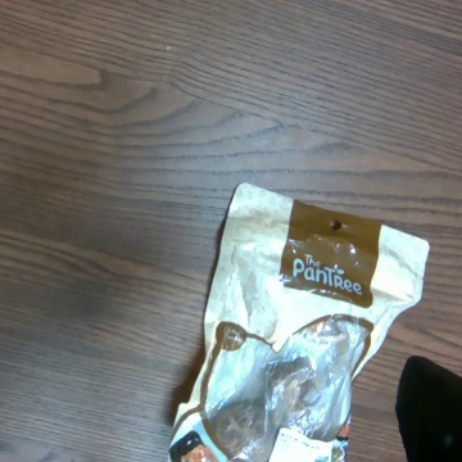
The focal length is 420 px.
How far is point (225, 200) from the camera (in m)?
0.303
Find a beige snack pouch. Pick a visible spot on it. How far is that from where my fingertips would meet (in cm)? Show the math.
Where the fingertips would meet: pixel (167, 380), depth ≈ 9.5 cm
Beige snack pouch: pixel (320, 273), depth ≈ 29.0 cm
Ahead = object depth - fingertip depth = 29.0 - 9.5 = 19.5 cm
Right of the fingertips ≈ 10.4 cm
Down from the fingertips ≈ -0.5 cm
Straight-line distance = sqrt(ahead^2 + right^2 + down^2) = sqrt(19.5^2 + 10.4^2 + (-0.5)^2) = 22.1 cm
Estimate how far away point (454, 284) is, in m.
0.321
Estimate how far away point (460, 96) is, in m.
0.303
